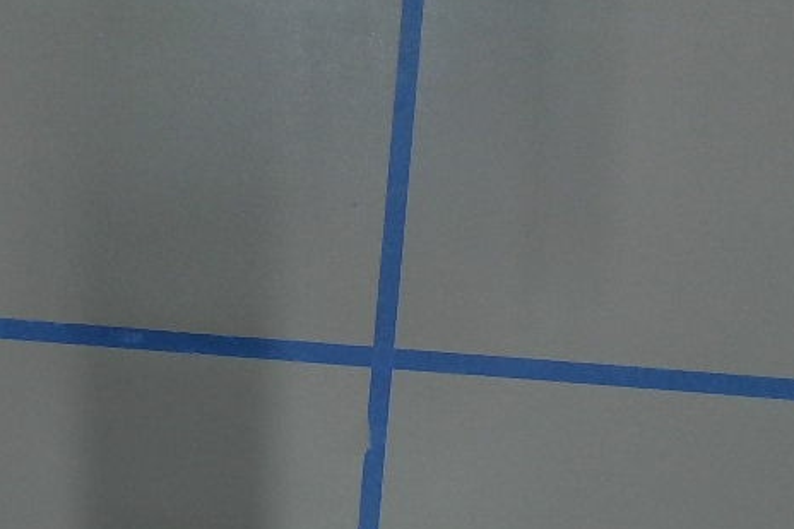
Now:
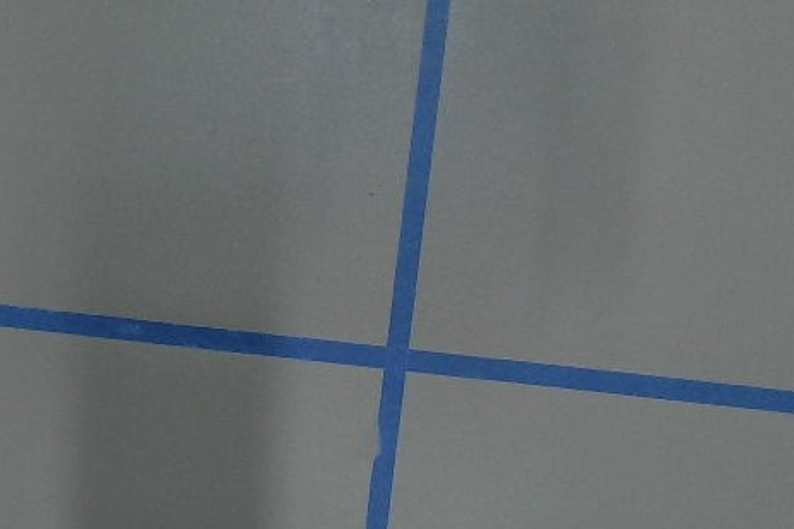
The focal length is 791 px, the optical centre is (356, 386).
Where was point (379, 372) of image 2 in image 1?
[366, 370]
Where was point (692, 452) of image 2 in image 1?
[664, 437]
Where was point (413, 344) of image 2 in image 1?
[398, 344]
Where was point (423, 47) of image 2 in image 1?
[398, 65]
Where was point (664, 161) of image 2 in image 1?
[628, 165]
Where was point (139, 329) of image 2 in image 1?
[140, 338]
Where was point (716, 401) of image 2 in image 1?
[685, 388]
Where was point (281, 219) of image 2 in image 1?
[270, 231]
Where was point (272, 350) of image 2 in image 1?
[266, 353]
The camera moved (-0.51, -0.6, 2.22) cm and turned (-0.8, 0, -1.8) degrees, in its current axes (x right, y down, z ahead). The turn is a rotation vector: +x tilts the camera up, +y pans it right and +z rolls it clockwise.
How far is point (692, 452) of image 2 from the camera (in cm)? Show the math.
In image 1: (664, 437)
Lens distortion: small
With the camera's turn undone = (664, 437) rotated by (0.8, 0, 1.8) degrees = (662, 436)
Shift in x = 662 - 692 = -30 px
Pixels from centre = 662 - 356 = 306 px
Depth = (focal length · move right - pixels from centre · move ahead) / shift = (791 · (-0.51) - 306 · 2.22) / (-30) = (-403.41 - 679.32) / (-30) = -1082.73 / (-30) = 36.1 cm
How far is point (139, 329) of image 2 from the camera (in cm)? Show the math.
In image 1: (140, 338)
Lens distortion: small
With the camera's turn undone = (140, 338) rotated by (0.8, 0, 1.8) degrees = (142, 320)
Shift in y = 320 - 329 = -9 px, too small to triangulate
Depth ≈ 35.6 cm
